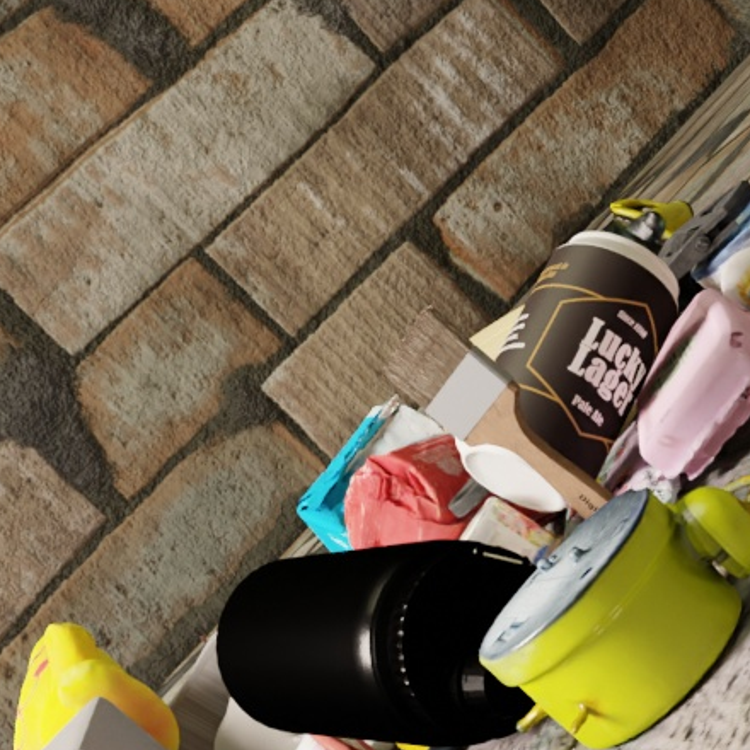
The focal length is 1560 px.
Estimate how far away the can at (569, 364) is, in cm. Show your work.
Edge pixels: (667, 263), (490, 489)
Real size across the view ≈ 14.2 cm
Size in the image = √((667 − 490)² + (489 − 263)²) = 287 px
Distance from the camera = focal length × real size ÷ size in the image = 1560 × 14.2 ÷ 287 = 77.2 cm
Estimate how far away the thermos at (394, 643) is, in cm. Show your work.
Edge pixels: (234, 700), (532, 700)
Real size across the view ≈ 12.9 cm
Size in the image = 532 − 234 = 298 px
Distance from the camera = focal length × real size ÷ size in the image = 1560 × 12.9 ÷ 298 = 67.5 cm
